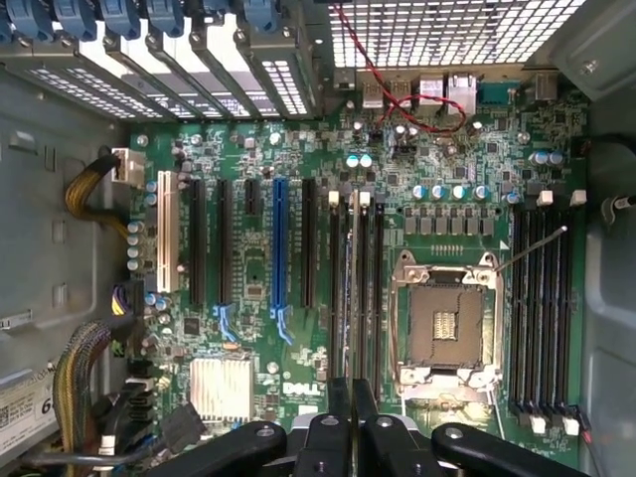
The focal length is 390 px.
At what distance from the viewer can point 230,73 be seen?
0.659ft

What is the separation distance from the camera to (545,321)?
0.854 ft

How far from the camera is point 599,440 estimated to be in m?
0.24

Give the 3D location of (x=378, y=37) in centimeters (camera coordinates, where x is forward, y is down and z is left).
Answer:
(19.9, -10.5, -3.1)

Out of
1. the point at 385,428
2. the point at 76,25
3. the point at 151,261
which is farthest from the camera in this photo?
the point at 151,261

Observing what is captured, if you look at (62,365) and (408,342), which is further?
(408,342)

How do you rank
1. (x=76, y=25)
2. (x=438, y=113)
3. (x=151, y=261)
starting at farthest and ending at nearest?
1. (x=151, y=261)
2. (x=438, y=113)
3. (x=76, y=25)

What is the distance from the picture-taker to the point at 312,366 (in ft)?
0.92

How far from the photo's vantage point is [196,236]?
0.28 metres

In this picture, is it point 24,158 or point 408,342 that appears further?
point 408,342

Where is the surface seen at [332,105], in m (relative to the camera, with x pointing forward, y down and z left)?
(0.276, -0.097, -0.011)

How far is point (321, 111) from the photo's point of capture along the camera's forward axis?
26.7 centimetres

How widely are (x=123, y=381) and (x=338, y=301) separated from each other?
0.563 feet

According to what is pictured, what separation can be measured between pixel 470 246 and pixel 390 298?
66 millimetres

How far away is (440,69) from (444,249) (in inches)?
4.58

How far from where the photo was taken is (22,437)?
0.21 meters

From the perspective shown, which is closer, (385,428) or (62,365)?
(385,428)

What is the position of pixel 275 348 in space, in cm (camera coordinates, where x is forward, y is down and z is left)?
(28.4, 7.6, 3.0)

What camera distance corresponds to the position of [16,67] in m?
0.19

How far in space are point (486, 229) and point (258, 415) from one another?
20.8cm

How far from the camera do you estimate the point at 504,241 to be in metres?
0.27

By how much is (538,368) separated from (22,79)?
357 mm

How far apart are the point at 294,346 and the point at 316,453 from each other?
20.3 cm
